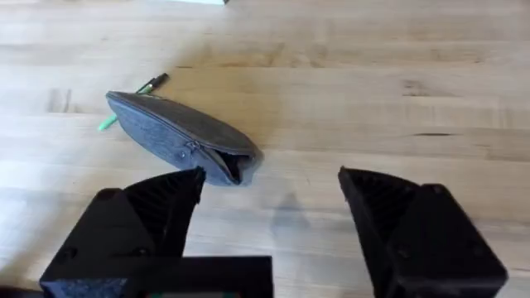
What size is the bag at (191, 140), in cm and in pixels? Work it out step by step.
Physical size ≈ 22.6 cm
Opposite edges: (109, 102), (254, 170)
Size in pixels = √((254 - 109)² + (170 - 102)²) = 160 px
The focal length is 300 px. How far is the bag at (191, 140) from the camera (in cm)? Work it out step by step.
Depth = focal length × physical size / size in pixels = 300 × 22.6 / 160 = 42.4 cm
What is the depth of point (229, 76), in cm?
50.3
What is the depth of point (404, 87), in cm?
45.1
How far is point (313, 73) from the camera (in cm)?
48.0
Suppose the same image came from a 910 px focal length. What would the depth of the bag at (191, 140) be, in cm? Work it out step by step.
Depth = focal length × physical size / size in pixels = 910 × 22.6 / 160 = 128.5 cm
